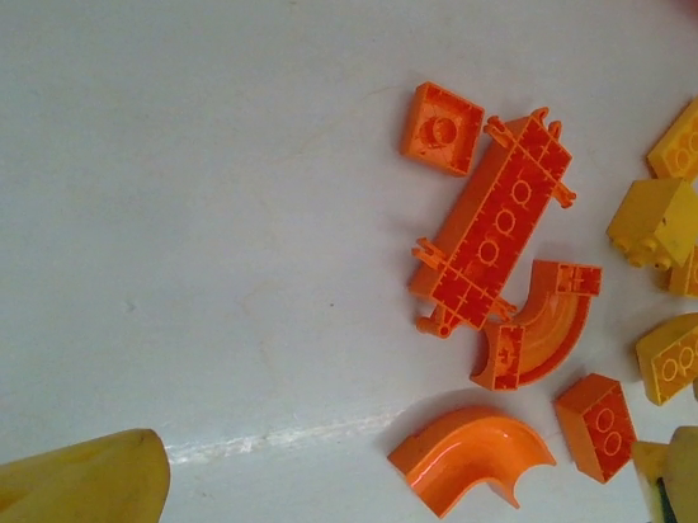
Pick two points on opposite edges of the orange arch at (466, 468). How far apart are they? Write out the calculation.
Real size ≈ 6.1 cm
Edge pixels: (423, 502), (525, 424)
Apparent size = √((525 - 423)² + (502 - 424)²) = 128 px
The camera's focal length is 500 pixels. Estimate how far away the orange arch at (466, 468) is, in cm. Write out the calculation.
Distance = focal length · real size / apparent size = 500 · 6.1 / 128 = 23.8 cm
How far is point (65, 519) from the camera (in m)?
0.068
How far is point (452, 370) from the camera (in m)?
0.242
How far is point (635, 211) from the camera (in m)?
0.277
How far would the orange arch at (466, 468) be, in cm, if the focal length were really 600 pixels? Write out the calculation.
Distance = focal length · real size / apparent size = 600 · 6.1 / 128 = 28.6 cm
